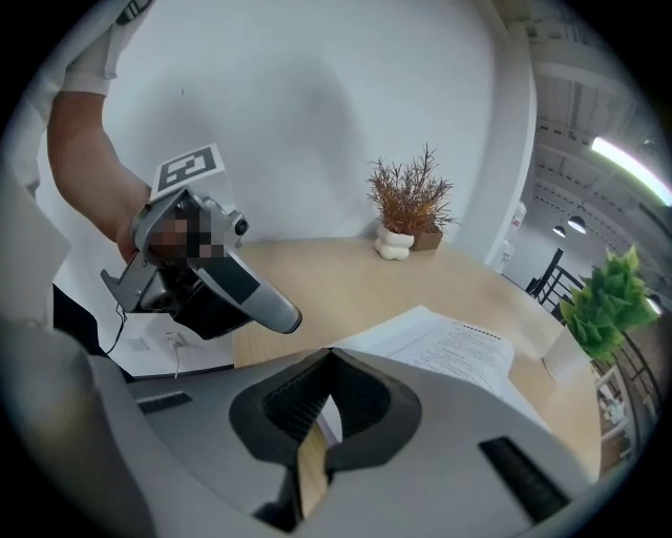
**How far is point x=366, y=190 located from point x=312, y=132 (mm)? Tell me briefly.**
roughly 257mm

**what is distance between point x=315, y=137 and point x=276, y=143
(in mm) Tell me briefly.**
Around 105mm, point to point.

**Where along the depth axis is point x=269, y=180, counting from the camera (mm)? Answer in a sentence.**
Its depth is about 361mm.

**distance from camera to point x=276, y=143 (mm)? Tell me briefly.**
316mm, roughly.

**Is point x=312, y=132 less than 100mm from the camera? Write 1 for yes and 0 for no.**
0

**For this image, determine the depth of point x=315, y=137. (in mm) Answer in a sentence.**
I'd say 345mm.

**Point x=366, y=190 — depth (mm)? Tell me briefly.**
Roughly 508mm from the viewpoint.

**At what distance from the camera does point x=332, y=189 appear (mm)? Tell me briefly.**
Looks like 453mm.

